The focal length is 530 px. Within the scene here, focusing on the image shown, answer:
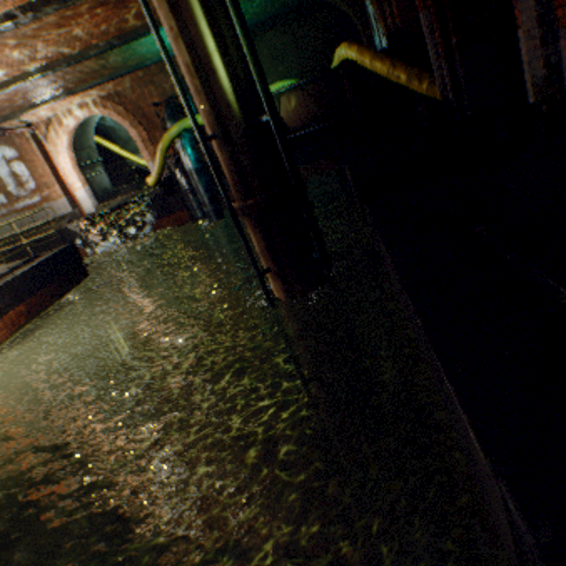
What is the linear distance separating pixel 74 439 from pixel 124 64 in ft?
40.8

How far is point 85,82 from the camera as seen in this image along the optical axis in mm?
20424

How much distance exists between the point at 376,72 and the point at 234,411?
9.57 meters

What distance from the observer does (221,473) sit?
1256cm

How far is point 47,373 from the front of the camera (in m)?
15.8

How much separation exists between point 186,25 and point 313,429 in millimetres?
8508

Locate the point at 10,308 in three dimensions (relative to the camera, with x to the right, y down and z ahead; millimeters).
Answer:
(-7183, 855, 15422)

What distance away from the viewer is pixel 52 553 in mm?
11341

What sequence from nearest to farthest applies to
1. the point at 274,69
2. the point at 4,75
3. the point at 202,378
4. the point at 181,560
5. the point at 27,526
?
1. the point at 181,560
2. the point at 27,526
3. the point at 4,75
4. the point at 202,378
5. the point at 274,69

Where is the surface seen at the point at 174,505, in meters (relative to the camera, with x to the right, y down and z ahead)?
(-2.49, 5.21, 12.12)

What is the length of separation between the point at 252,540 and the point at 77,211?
66.5 feet

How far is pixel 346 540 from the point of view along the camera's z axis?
8599 millimetres

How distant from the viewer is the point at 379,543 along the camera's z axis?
26.6 feet

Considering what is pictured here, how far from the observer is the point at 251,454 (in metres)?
12.7

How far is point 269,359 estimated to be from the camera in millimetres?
17579

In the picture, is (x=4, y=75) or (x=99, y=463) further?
(x=4, y=75)

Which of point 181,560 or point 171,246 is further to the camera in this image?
point 171,246

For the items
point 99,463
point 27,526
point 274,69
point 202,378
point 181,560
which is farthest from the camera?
point 274,69

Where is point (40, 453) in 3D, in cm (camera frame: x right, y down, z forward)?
(-618, 452, 1414)

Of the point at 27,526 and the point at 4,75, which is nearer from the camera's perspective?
the point at 27,526

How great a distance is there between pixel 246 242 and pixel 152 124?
18501 mm

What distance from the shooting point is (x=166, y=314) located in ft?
82.9

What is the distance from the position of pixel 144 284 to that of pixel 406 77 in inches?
651
